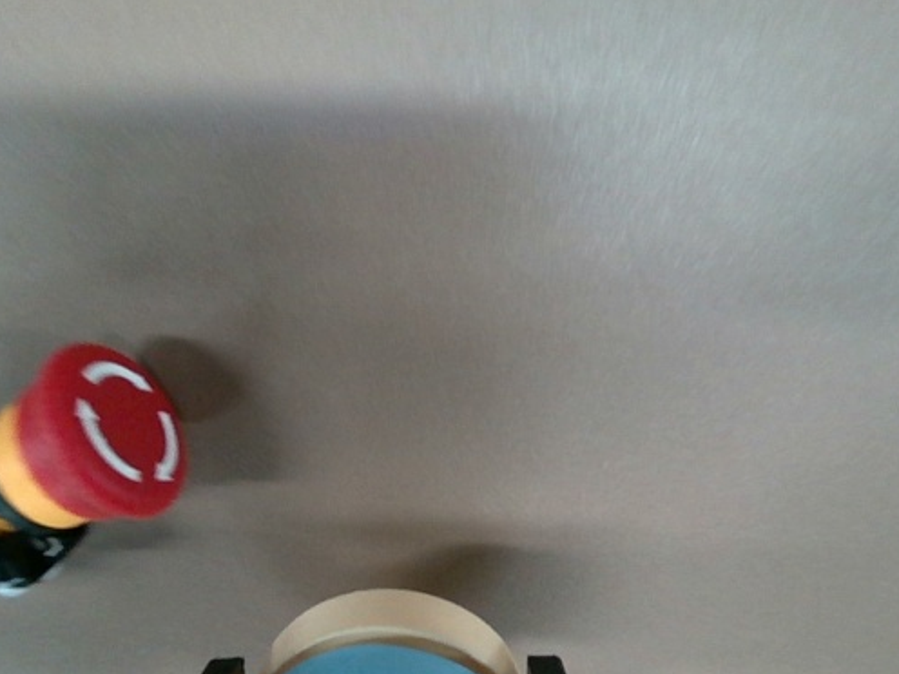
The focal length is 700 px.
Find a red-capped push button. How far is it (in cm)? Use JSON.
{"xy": [102, 441], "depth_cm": 13.6}
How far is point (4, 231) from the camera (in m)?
0.15
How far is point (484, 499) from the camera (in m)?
0.17
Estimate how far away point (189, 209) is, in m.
0.15
